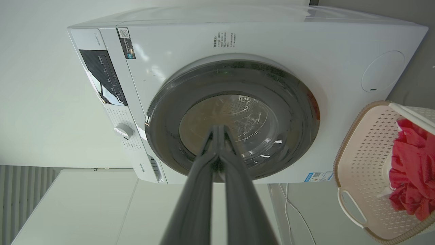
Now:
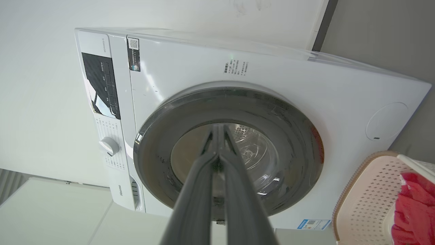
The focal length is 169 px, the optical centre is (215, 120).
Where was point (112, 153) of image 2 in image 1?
[128, 137]
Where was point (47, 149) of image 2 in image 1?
[69, 143]
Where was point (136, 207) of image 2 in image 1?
[158, 179]
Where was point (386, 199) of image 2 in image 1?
[384, 146]
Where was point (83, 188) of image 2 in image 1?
[109, 172]
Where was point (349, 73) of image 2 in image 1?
[339, 27]
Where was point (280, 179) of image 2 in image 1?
[282, 141]
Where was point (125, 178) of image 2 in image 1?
[143, 156]
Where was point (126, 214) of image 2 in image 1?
[151, 187]
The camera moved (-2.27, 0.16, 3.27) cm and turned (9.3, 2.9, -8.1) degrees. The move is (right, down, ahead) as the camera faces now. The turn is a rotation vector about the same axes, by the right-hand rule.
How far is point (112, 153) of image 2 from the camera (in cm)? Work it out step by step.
Same point in image 1: (128, 137)
Lens distortion: small
Corrected for the turn = (128, 137) rotated by (-9.3, -2.9, 8.1) degrees = (111, 152)
Shift in x = 111 - 112 = -1 px, too small to triangulate
Depth ~ 48.2 cm
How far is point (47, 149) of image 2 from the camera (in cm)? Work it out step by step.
Same point in image 1: (69, 143)
Lens distortion: too large to triangulate
Depth ~ 112.6 cm
